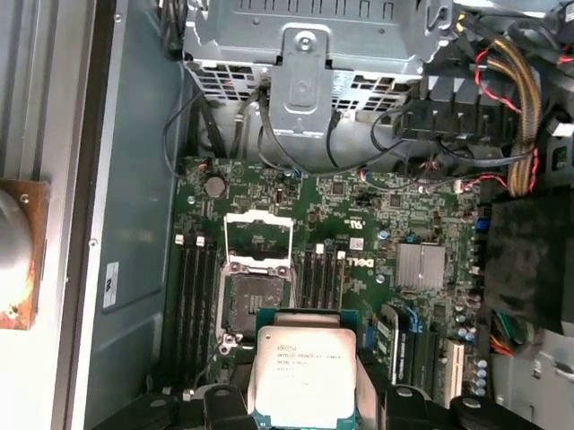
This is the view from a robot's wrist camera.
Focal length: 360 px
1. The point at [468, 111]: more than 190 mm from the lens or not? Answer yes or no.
yes
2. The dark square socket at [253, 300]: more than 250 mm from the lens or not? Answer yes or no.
yes
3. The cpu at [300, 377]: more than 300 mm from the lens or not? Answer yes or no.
no
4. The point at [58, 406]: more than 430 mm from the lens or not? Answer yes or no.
no
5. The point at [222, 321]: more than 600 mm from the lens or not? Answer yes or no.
no
